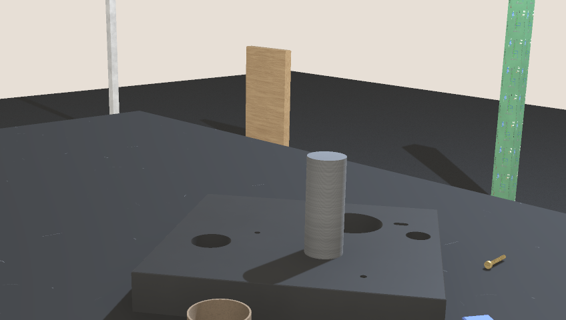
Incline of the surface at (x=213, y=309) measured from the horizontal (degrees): 88 degrees
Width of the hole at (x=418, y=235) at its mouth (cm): 1.8 cm
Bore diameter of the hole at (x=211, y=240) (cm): 2.8 cm
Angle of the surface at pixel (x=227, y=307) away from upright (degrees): 1 degree
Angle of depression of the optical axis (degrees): 14 degrees
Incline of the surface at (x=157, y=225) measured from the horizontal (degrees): 0 degrees
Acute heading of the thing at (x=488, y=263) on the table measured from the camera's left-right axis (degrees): 46 degrees
